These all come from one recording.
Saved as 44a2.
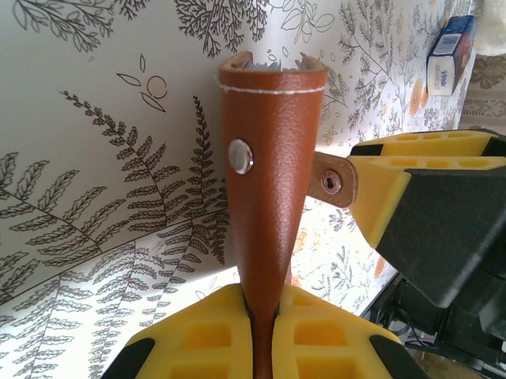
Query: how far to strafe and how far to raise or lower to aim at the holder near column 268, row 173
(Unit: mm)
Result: right 1 mm; up 49 mm
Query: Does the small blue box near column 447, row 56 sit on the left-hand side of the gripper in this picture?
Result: no
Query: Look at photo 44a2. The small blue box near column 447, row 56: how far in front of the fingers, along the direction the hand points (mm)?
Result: about 274 mm
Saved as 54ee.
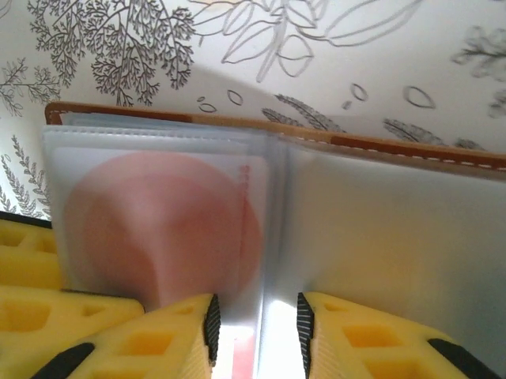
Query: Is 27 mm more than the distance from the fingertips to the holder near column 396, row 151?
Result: no
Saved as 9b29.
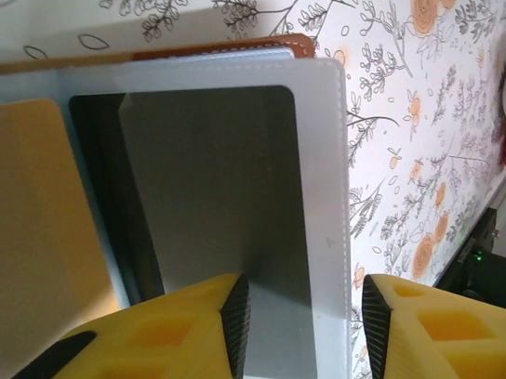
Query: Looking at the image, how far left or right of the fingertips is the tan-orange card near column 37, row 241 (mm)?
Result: left 59 mm
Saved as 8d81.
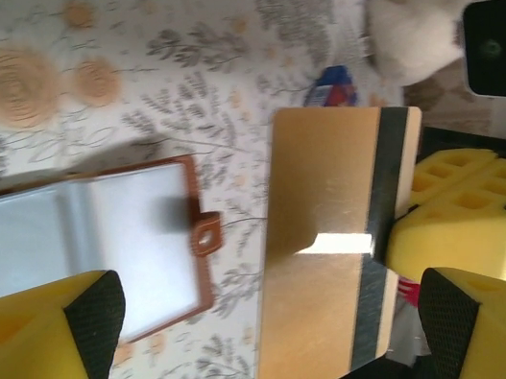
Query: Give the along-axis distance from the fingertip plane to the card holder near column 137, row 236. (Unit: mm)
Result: about 101 mm
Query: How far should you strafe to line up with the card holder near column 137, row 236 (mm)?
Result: left 75 mm
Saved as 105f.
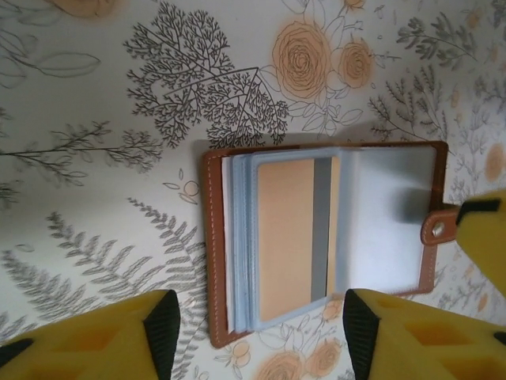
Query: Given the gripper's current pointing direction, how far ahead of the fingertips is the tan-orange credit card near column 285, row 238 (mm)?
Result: about 67 mm
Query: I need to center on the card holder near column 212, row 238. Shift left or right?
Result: left
